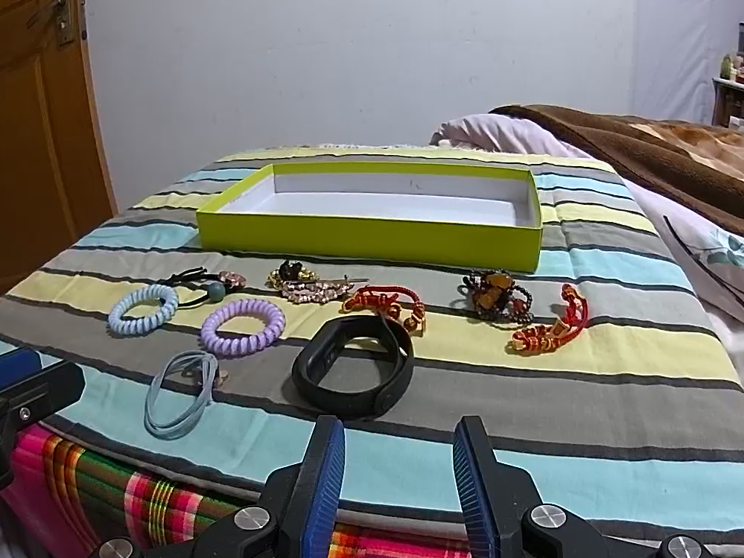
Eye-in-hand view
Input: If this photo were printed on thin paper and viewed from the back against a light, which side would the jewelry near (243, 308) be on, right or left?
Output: right
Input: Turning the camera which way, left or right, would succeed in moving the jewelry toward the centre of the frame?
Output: left
